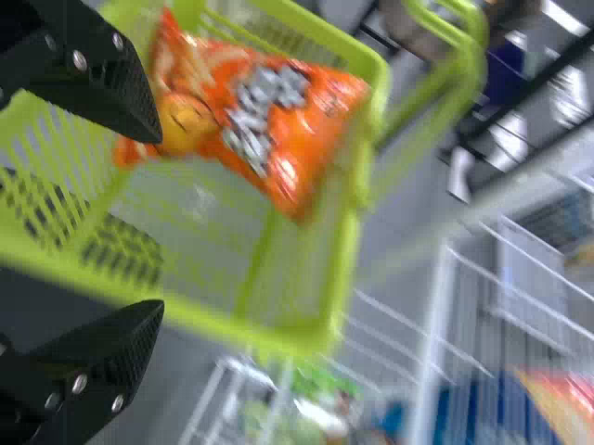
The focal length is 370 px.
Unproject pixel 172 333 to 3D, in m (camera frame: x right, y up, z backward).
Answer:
(-0.361, -0.318, -1.021)

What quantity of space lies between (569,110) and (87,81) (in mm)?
3569

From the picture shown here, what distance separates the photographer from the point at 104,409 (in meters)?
0.111

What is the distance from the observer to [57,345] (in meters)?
0.114

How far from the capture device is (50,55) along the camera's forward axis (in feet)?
0.324

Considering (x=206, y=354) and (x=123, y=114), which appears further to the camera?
(x=206, y=354)

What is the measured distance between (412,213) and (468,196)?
40.7cm

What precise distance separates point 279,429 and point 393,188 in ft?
4.323

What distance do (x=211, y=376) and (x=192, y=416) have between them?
107 millimetres

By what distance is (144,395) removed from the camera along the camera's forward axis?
945 mm

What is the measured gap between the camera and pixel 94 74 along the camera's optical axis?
0.120 meters

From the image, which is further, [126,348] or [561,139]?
[561,139]

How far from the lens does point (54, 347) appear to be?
0.113m

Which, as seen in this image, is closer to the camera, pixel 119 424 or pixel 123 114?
pixel 123 114

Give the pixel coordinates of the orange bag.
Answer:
(278,120)

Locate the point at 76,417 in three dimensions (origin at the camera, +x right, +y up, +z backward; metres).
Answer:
(-0.062, -0.055, -0.100)

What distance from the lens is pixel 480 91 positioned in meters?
2.215

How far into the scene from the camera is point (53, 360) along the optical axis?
10.7cm
